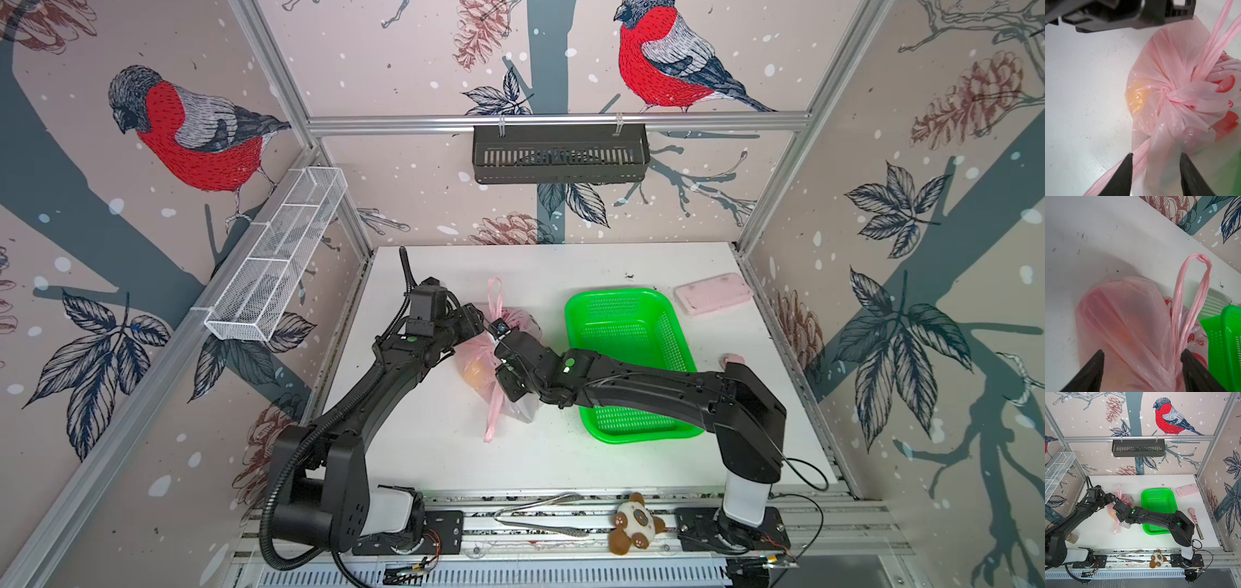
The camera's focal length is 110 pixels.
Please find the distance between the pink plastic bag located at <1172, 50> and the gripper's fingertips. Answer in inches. 5
